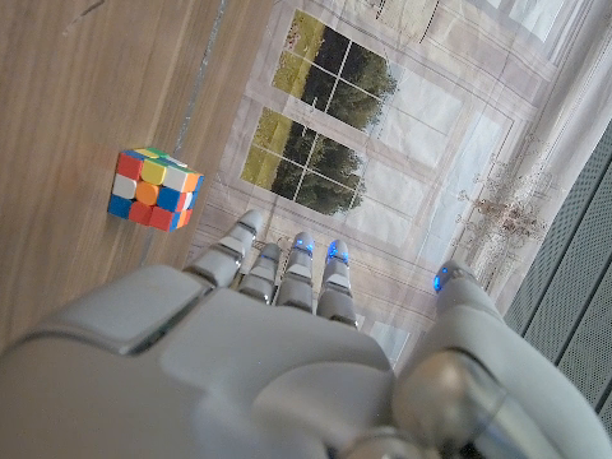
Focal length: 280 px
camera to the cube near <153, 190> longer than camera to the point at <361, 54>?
no
